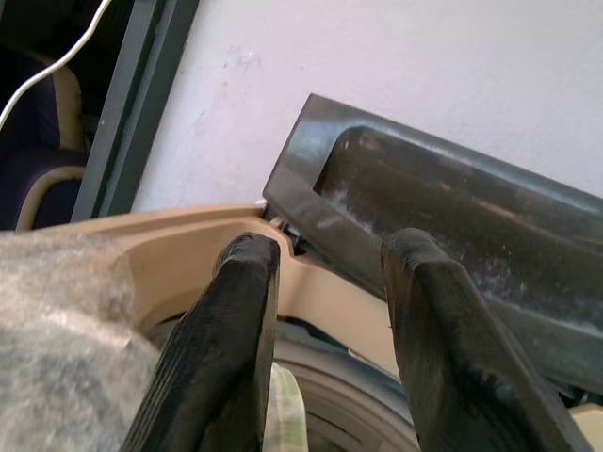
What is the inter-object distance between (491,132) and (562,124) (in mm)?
85

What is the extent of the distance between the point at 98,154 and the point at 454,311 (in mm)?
751

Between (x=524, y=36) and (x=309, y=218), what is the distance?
398mm

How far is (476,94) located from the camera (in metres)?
0.54

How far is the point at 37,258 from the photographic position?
17.5cm

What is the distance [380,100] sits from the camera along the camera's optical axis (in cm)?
58.3

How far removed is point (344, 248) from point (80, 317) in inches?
10.71

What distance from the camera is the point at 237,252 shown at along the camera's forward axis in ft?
0.27

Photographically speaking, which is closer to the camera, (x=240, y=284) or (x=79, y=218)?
(x=240, y=284)

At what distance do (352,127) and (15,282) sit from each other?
1.174ft

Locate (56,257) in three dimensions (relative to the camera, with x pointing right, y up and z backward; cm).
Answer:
(-11.8, -1.9, -18.4)

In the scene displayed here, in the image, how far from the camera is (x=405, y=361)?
82 mm

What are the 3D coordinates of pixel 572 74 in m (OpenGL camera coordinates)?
(0.355, 0.188, -0.500)

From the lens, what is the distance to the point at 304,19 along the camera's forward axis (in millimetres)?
625

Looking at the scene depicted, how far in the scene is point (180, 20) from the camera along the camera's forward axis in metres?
0.66

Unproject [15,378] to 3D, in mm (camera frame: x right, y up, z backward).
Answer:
(-90, -50, -121)

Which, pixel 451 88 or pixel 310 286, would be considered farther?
pixel 451 88

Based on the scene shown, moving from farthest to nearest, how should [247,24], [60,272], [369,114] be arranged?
[247,24] > [369,114] > [60,272]

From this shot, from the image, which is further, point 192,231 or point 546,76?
point 546,76

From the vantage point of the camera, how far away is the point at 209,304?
0.07 meters

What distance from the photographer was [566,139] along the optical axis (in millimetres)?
507

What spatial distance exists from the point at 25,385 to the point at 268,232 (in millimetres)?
262

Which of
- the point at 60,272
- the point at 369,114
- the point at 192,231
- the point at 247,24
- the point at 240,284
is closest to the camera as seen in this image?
the point at 240,284
